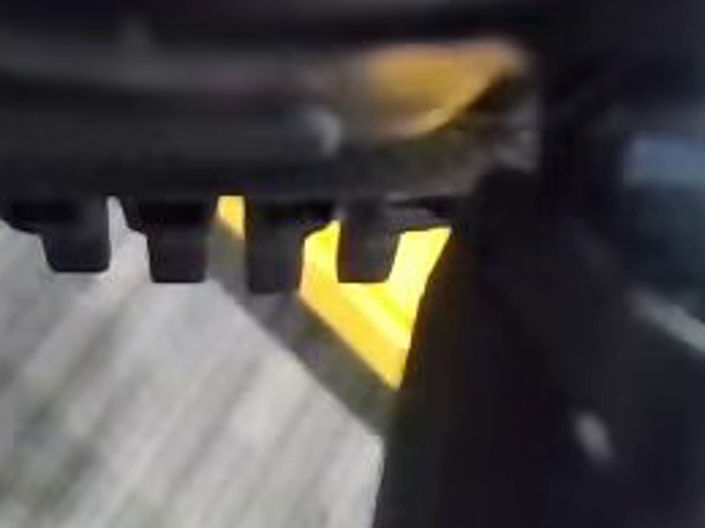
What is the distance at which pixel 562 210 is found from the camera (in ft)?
0.175

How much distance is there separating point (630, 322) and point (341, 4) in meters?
0.025

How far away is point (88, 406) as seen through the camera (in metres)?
0.604

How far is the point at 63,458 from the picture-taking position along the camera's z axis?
1.924ft

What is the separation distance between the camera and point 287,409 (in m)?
0.704

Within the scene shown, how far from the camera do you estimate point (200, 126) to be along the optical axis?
0.060 meters

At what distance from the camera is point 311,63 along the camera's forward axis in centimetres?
5.3

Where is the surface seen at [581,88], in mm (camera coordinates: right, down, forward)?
(14, -11, 55)

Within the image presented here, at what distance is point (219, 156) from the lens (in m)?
0.066

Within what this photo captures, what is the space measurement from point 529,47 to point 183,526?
635mm

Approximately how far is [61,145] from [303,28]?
0.082 ft

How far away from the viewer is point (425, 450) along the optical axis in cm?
6.2

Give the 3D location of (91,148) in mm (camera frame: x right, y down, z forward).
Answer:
(-22, -10, 66)

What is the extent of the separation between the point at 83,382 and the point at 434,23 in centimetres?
60.5

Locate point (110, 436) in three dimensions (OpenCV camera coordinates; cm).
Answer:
(-18.9, 13.6, 60.9)

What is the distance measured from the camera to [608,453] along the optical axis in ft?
0.162

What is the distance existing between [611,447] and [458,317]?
0.014 m
